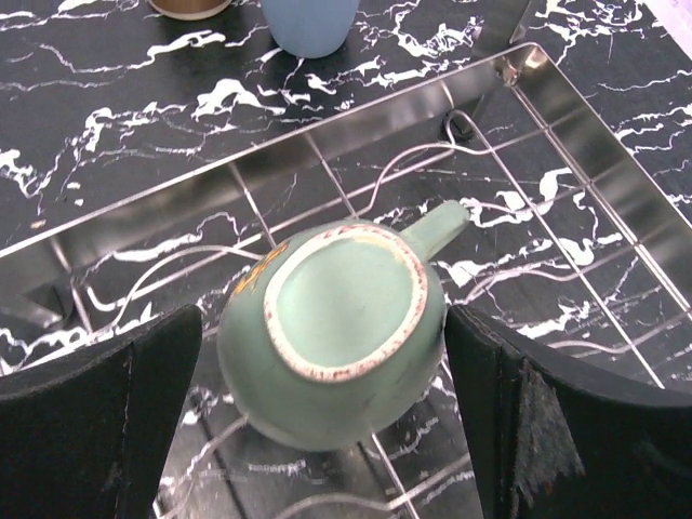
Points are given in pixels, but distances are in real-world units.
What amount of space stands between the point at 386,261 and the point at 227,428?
133 mm

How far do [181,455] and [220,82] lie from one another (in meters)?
0.23

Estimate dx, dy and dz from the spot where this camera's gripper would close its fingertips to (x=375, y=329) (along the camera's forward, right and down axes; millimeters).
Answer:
(-27, 16, 2)

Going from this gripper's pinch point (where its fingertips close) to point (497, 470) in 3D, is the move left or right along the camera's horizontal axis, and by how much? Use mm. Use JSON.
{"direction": "right", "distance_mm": 45}

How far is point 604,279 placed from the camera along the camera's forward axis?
9.99 inches

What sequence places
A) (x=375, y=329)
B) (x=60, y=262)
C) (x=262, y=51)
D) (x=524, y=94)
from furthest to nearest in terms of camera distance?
(x=262, y=51) > (x=524, y=94) > (x=60, y=262) > (x=375, y=329)

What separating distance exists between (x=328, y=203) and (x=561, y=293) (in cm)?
14.7

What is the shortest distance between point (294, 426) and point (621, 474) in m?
0.09

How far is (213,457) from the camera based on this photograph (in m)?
0.20

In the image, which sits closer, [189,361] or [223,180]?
[189,361]

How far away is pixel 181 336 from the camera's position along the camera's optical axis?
0.425 feet

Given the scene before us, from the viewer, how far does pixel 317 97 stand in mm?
281

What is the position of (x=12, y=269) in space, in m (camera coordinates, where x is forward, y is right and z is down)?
(0.162, -0.129, 0.002)

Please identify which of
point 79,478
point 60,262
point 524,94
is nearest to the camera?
point 79,478

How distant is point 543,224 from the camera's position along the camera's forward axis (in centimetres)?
26.3

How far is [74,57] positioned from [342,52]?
0.18 meters

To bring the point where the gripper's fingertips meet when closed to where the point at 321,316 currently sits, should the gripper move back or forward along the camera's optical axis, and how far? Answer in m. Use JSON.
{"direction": "back", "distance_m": 0.028}

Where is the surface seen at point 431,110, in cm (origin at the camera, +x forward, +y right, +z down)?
(22.0, 4.4, -7.9)

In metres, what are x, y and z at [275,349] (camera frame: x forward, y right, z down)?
(0.120, -0.020, 0.024)

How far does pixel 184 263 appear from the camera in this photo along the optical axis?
9.24 inches

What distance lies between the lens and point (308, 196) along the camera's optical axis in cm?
25.5

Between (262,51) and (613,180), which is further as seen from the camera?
(262,51)

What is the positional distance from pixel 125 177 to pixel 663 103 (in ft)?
1.22

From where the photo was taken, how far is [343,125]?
194 mm

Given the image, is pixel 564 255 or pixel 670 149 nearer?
pixel 564 255

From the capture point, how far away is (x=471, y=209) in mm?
262

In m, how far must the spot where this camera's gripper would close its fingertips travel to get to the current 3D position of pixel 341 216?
0.11
